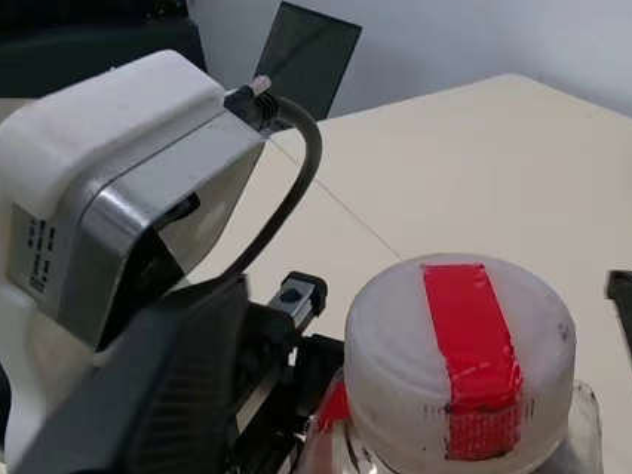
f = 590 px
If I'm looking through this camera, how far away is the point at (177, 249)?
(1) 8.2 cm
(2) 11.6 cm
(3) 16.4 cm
(2)
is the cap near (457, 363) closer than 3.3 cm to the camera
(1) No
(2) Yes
(1)
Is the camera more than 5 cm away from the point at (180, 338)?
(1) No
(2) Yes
(2)
